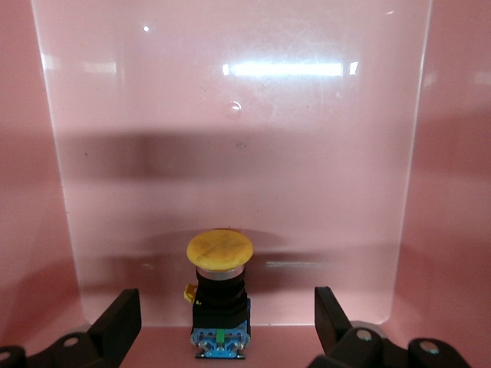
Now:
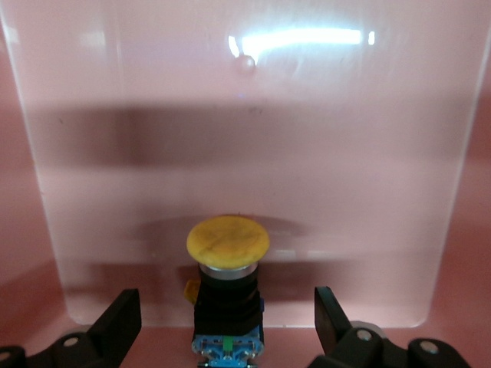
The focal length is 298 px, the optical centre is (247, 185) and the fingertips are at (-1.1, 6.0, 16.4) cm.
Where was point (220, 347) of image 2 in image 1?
[214, 339]
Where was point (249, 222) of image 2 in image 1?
[237, 234]
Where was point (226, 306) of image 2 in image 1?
[219, 303]
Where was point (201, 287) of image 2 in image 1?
[198, 288]
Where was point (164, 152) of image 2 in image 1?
[167, 173]
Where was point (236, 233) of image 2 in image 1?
[226, 243]
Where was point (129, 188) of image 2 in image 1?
[138, 206]
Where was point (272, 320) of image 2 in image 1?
[259, 319]
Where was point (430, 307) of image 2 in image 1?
[392, 304]
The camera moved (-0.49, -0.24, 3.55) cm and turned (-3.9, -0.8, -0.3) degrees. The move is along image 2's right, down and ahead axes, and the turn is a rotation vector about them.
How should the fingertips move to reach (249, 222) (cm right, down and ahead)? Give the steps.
Same point in image 1: (237, 234)
Lens distortion: small
Without the rotation = (237, 234) rotated by (3.9, 0.8, 0.3) degrees = (241, 213)
Parallax in y = 213 - 222 = -9 px, too small to triangulate
Depth: about 15.4 cm
Right of the camera = (x - centre x) * depth / focal length = (249 - 247) * 15.4 / 298 = 0.1 cm
Down from the camera = (y - centre y) * depth / focal length = (222 - 185) * 15.4 / 298 = 1.9 cm
From the fingertips = (right, down, depth) - fingertips = (0.1, 1.9, 15.4) - (-1.1, 6.0, 16.4) = (1.2, -4.1, -1.0) cm
Between the fingers? no
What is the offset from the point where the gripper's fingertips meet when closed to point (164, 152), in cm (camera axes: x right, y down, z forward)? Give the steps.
Same point in image 1: (167, 173)
Lens distortion: small
Without the rotation = (167, 173) rotated by (3.9, 0.8, 0.3) degrees = (171, 152)
Parallax in x = 171 - 164 = 7 px, too small to triangulate
Depth: about 15.1 cm
Right of the camera = (x - centre x) * depth / focal length = (164 - 247) * 15.1 / 298 = -4.2 cm
Down from the camera = (y - centre y) * depth / focal length = (152 - 185) * 15.1 / 298 = -1.7 cm
From the fingertips = (right, down, depth) - fingertips = (-4.2, -1.7, 15.1) - (-1.1, 6.0, 16.4) = (-3.1, -7.7, -1.3) cm
Between the fingers? no
